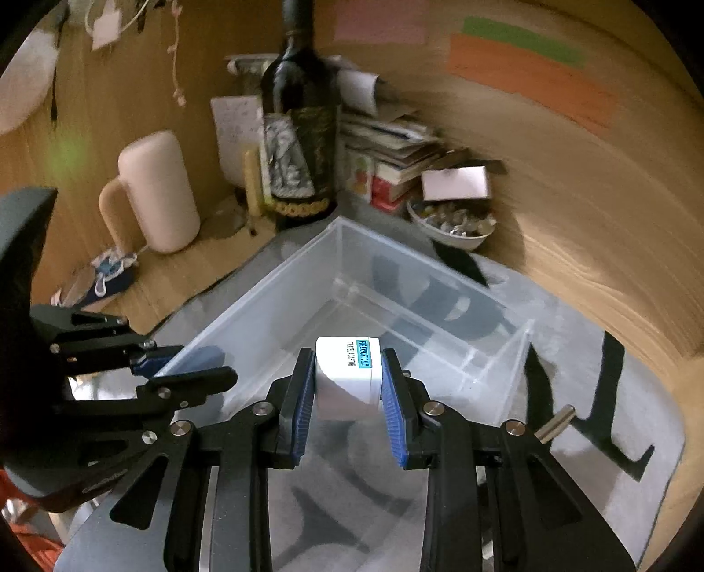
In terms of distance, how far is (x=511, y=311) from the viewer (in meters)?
0.154

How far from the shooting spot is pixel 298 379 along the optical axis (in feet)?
0.317

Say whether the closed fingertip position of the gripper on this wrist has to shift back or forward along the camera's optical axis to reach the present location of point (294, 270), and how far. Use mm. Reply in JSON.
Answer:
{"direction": "forward", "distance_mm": 52}

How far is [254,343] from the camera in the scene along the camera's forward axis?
180 mm

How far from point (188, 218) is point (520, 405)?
0.418 meters

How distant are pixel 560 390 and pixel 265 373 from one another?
10.57 inches

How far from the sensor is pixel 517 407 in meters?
0.182

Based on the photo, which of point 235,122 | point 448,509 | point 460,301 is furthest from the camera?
point 235,122

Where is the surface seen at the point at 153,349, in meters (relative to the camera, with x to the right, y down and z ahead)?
(-0.109, 0.032, 0.124)

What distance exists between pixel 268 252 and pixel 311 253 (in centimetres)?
10.8

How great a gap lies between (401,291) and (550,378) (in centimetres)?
17.3

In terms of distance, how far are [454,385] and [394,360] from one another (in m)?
0.120

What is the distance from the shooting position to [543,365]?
205 millimetres

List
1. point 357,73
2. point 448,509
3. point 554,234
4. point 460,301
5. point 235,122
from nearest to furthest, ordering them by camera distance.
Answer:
point 448,509, point 460,301, point 357,73, point 554,234, point 235,122

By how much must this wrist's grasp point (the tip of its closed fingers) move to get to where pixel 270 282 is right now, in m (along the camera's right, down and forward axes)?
(-0.048, -0.043, 0.036)

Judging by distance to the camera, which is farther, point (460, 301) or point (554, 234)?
point (554, 234)

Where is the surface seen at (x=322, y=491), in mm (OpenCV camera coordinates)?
(-15, 131, 145)

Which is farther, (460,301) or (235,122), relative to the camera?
(235,122)

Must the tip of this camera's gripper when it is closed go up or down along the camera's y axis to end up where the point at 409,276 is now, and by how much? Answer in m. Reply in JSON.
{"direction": "up", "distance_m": 0.048}

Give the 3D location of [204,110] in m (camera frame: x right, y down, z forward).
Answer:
(-0.195, -0.252, 0.277)

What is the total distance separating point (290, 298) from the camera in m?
0.193

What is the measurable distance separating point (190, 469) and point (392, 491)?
14.4cm

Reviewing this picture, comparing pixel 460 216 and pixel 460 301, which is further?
pixel 460 216

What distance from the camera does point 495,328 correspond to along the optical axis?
6.76 inches

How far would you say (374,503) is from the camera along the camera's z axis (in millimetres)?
140

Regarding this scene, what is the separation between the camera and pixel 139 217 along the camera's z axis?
258 mm

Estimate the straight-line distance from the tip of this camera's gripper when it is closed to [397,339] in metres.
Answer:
0.106
